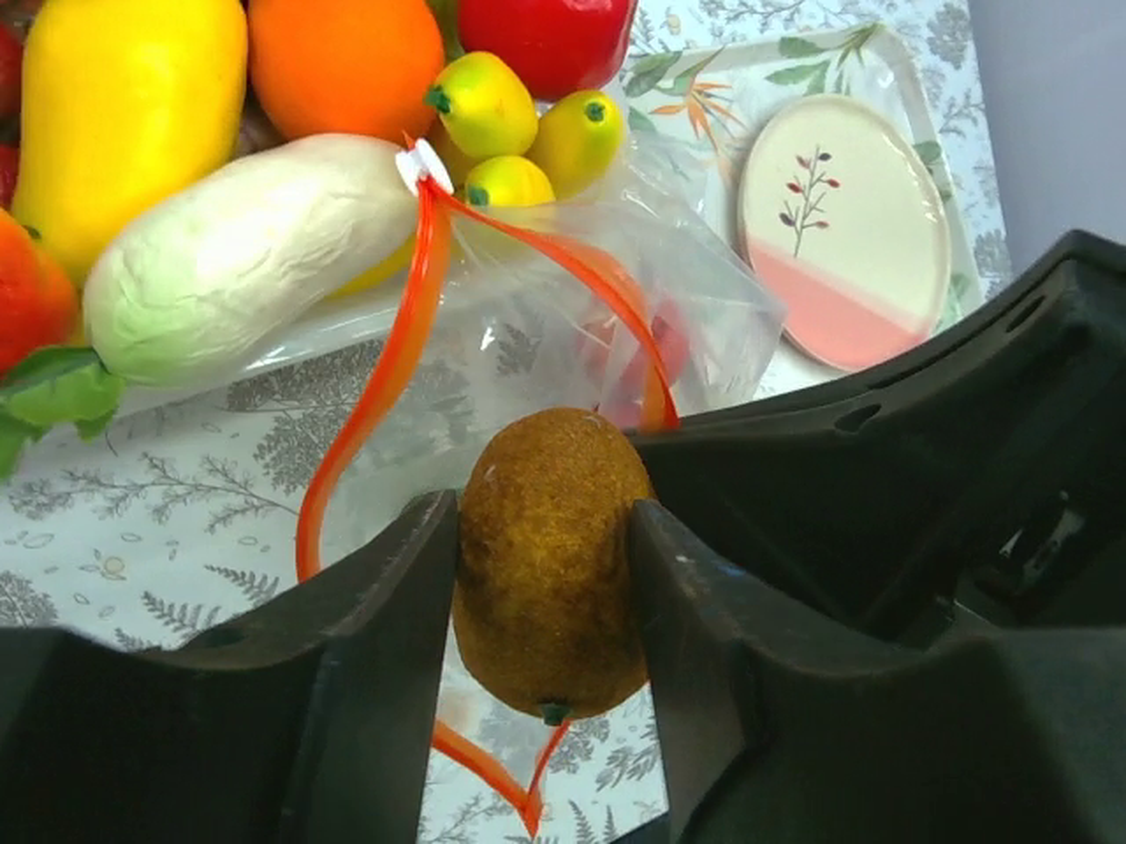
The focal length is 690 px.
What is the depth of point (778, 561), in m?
0.158
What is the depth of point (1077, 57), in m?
0.592
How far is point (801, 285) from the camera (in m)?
0.493
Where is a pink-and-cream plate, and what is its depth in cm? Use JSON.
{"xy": [841, 229], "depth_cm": 51.4}
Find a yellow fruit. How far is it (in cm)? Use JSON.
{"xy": [124, 106], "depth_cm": 21.6}
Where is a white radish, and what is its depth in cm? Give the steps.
Location: (247, 264)
Edge pixels: (199, 182), (287, 330)
Size in the image = sqrt((287 - 199)^2 + (330 - 182)^2) = 172 px
Real size ≈ 5.2 cm
Depth = focal length * real size / size in the image = 690 * 5.2 / 172 = 20.9 cm
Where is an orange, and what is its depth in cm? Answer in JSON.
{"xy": [343, 62], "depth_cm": 24.0}
